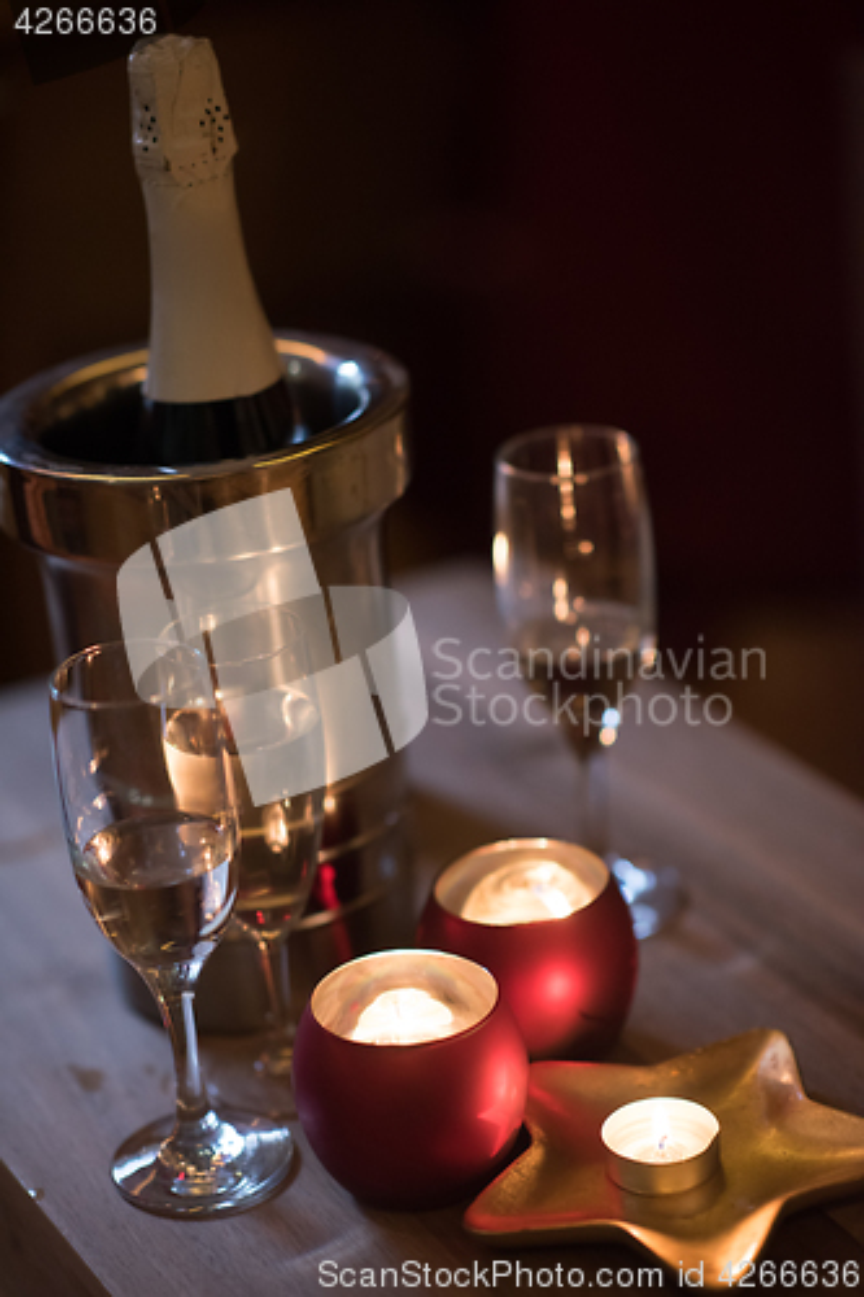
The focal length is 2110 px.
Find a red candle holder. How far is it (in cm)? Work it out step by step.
Location: (408, 1077)
Edges: (398, 950), (421, 1207)
Apparent size = √((421 − 398)² + (1207 − 950)²) = 258 px
True size ≈ 8.9 cm
Depth = focal length × true size / apparent size = 2110 × 8.9 / 258 = 72.8 cm
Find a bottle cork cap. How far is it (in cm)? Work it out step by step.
Location: (180, 112)
Edges: (167, 37), (188, 185)
Apparent size = √((188 − 167)² + (185 − 37)²) = 149 px
True size ≈ 5.6 cm
Depth = focal length × true size / apparent size = 2110 × 5.6 / 149 = 79.3 cm
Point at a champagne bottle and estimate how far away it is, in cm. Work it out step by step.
Location: (198, 271)
Edges: (172, 37), (219, 457)
Apparent size = √((219 − 172)² + (457 − 37)²) = 423 px
True size ≈ 16.6 cm
Depth = focal length × true size / apparent size = 2110 × 16.6 / 423 = 82.8 cm
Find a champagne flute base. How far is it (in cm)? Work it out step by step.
Location: (206, 1166)
Edges: (115, 1178), (291, 1153)
Apparent size = √((291 − 115)² + (1178 − 1153)²) = 178 px
True size ≈ 6.6 cm
Depth = focal length × true size / apparent size = 2110 × 6.6 / 178 = 78.2 cm
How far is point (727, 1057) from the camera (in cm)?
78.9
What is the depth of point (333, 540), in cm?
82.3
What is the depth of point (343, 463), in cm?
80.7
